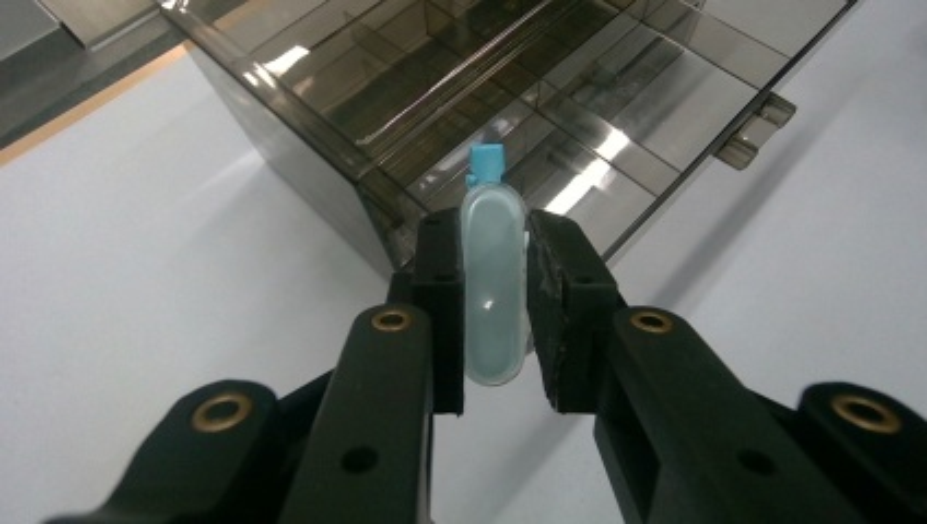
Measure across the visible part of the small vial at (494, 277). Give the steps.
Real size ≈ 5.2 cm
Endpoints: (494, 143), (494, 385)
Size in the image = 385 − 143 = 242 px
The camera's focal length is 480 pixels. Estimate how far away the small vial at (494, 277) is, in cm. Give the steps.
Depth = focal length × real size ÷ size in the image = 480 × 5.2 ÷ 242 = 10.3 cm
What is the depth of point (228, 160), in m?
0.285
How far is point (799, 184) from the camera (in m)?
0.253
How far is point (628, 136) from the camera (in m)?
0.273
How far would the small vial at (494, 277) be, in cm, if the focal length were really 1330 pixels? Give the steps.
Depth = focal length × real size ÷ size in the image = 1330 × 5.2 ÷ 242 = 28.6 cm
